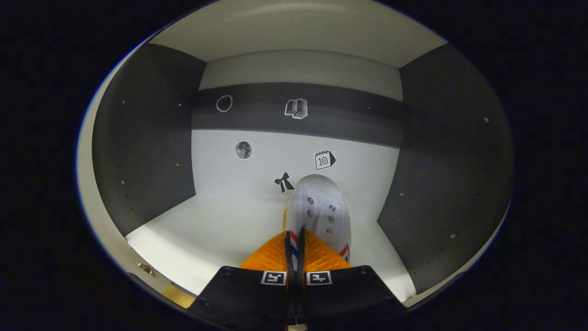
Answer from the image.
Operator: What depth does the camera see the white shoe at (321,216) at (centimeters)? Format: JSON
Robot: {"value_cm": 15.6}
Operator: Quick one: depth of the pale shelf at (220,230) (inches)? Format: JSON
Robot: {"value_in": 9.4}
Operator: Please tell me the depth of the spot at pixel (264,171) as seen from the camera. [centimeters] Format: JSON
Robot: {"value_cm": 29.5}
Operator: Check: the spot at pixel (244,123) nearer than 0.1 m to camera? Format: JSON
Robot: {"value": false}
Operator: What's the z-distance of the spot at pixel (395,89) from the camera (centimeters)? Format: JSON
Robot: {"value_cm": 21.2}
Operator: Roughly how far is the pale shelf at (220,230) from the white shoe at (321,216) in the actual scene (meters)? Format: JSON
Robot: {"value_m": 0.209}
